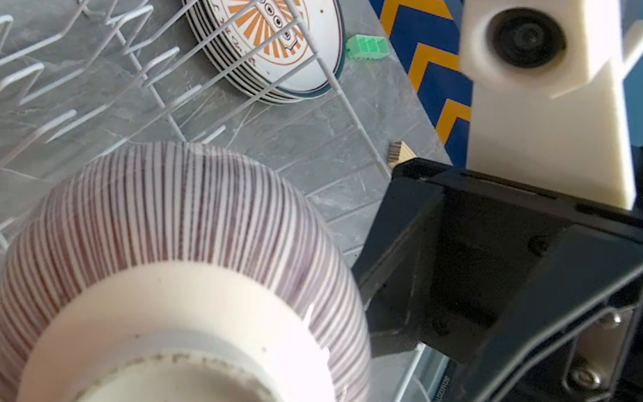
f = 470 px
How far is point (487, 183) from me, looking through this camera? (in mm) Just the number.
208
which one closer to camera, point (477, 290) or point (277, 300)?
point (277, 300)
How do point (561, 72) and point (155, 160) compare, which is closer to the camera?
point (155, 160)
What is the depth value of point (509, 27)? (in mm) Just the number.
163
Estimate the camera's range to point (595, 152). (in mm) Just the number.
185
